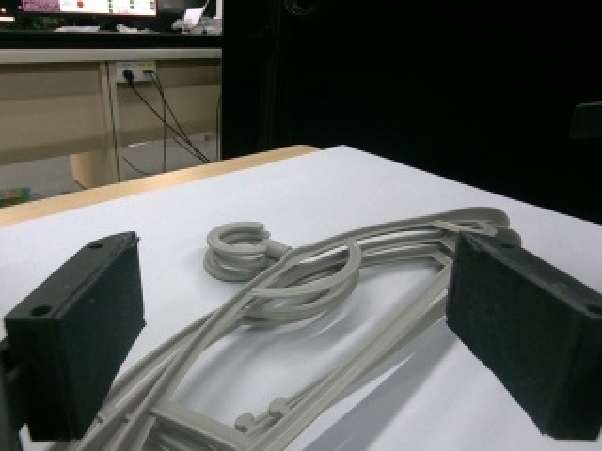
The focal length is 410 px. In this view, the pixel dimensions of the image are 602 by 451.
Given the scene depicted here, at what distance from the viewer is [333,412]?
24.4cm

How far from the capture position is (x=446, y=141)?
1.080 m

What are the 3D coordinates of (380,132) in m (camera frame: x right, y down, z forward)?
(0.230, -0.271, 1.214)

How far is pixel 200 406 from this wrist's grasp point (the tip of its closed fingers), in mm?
165

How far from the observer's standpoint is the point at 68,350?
64mm

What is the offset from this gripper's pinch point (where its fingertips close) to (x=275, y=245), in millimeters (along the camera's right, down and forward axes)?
(-21, 9, 232)

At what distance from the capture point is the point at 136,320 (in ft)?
0.305

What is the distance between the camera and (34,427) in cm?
6.6

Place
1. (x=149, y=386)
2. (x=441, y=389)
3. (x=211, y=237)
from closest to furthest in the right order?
(x=149, y=386) < (x=441, y=389) < (x=211, y=237)

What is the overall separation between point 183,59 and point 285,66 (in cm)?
55.4

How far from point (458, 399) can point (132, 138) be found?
1.727 meters

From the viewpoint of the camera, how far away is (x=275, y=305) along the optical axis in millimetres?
298

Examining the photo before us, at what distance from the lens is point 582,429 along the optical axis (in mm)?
75

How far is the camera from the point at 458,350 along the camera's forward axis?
308 millimetres

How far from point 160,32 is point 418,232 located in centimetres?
151.8

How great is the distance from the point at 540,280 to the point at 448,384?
0.225 m

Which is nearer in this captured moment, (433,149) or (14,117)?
(433,149)

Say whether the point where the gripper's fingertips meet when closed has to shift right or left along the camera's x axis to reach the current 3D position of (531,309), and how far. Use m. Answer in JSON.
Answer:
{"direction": "right", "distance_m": 0.044}

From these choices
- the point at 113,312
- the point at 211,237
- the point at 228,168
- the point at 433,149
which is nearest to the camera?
the point at 113,312

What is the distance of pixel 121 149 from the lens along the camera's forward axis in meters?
1.685

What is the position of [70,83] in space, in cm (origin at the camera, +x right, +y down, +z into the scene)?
(-86.6, -53.5, 145.3)

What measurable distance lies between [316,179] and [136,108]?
1346mm

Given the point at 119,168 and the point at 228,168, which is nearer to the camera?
the point at 228,168

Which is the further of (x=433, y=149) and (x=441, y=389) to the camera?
(x=433, y=149)

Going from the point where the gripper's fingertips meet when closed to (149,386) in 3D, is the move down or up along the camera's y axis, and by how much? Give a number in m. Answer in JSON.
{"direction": "down", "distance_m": 0.083}

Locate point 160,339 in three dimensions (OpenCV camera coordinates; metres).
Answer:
(-0.098, 0.079, 0.276)

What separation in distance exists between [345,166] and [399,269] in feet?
0.975
